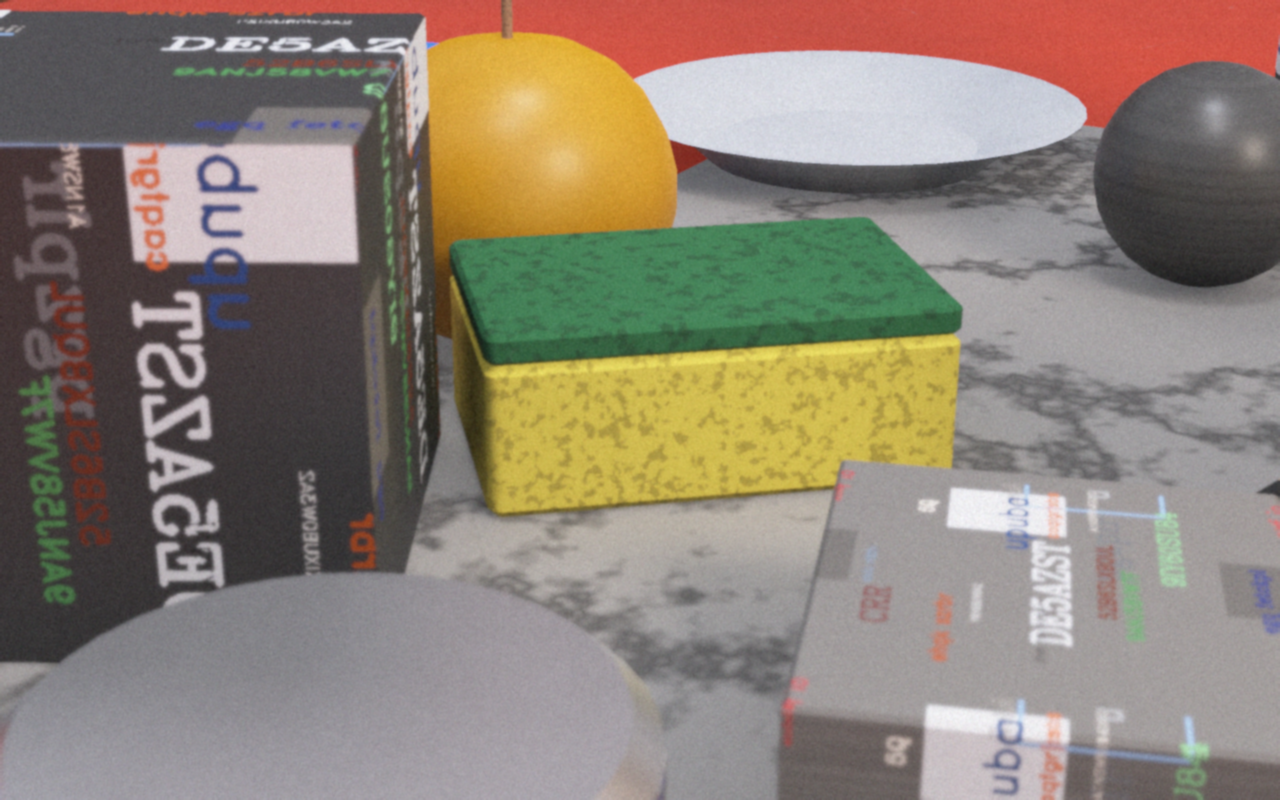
Report the depth value at the surface at (x=245, y=693).
Answer:
Around 24.9 cm.
Find the distance between the plate at (x=856, y=117) and the camera.
Answer:
Around 64.7 cm.
How long would a straight line from the surface at (x=681, y=175) to the surface at (x=658, y=177) be?
Answer:
Around 16.0 cm.
Tell me which of the ball at (x=1195, y=174) and the surface at (x=922, y=508) sits nearer to the lens.
Answer:
The surface at (x=922, y=508).
What's the straight distance from the ball at (x=1195, y=174) over to the plate at (x=856, y=117)?
Answer:
Around 19.2 cm.
Camera distance of the surface at (x=924, y=653)?
Answer:
Around 27.0 cm.
What's the as-the-crow-flies distance from the surface at (x=676, y=391) to the sponge at (x=696, y=362)?
Answer:
Around 0.7 cm.
